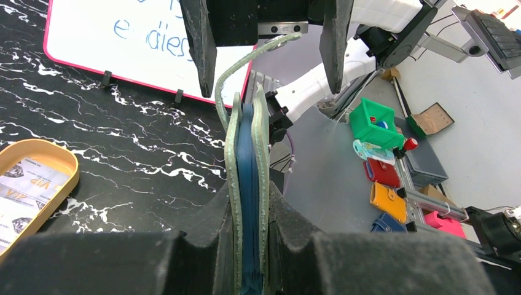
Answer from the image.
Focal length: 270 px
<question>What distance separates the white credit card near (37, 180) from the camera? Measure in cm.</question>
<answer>Around 40.8 cm</answer>
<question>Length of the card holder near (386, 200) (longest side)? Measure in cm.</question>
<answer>Around 11.7 cm</answer>
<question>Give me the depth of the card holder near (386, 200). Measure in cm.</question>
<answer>Around 72.7 cm</answer>
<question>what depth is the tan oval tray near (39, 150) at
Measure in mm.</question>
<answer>Around 425 mm</answer>
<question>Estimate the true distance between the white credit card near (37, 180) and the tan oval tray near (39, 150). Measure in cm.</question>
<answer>Around 5.2 cm</answer>
